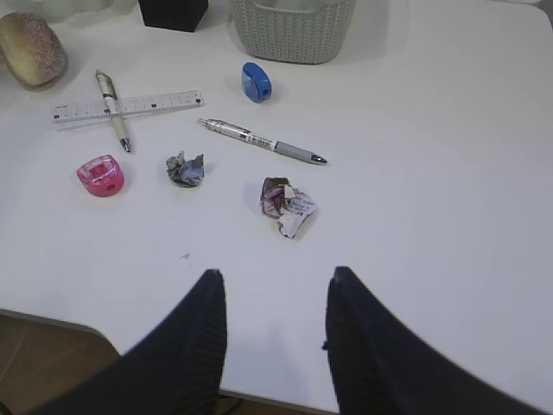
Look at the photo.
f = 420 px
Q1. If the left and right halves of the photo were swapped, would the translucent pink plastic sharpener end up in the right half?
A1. yes

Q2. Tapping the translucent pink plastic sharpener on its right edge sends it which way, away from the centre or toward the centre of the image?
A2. away from the centre

